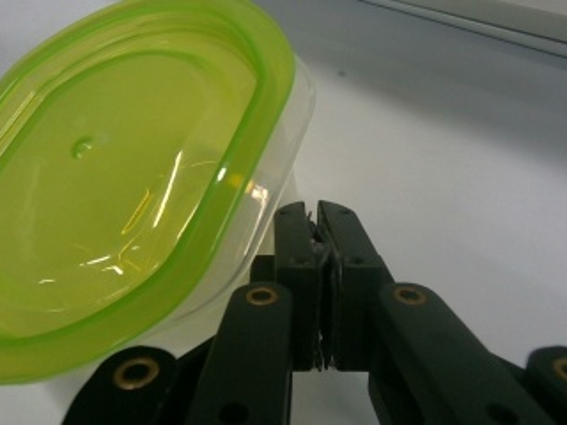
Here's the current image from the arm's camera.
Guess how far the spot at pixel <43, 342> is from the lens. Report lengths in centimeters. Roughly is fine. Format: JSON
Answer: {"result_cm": 12}
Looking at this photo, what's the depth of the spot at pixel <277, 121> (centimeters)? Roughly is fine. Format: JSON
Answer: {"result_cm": 15}
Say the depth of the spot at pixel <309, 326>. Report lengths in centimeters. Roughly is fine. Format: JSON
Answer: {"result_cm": 8}
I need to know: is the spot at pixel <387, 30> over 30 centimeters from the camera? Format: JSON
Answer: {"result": false}
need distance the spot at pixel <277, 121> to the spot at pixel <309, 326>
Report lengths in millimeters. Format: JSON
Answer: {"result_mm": 97}
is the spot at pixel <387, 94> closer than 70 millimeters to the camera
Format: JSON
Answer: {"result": false}
